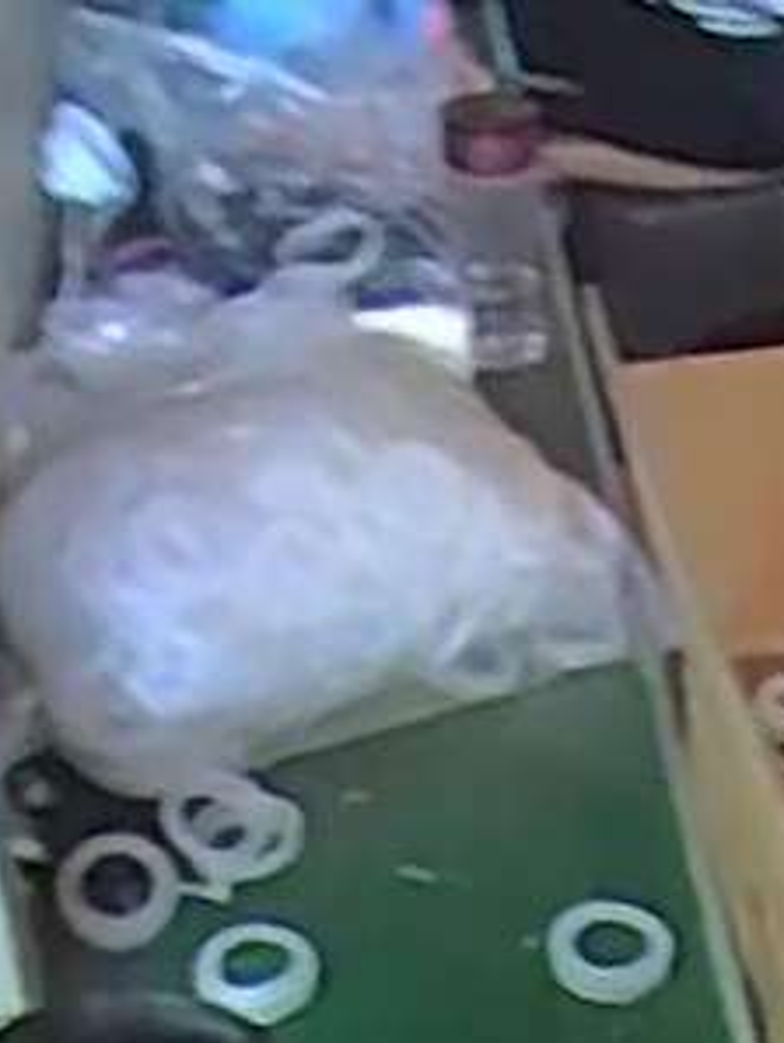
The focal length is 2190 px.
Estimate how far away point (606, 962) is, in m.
0.995
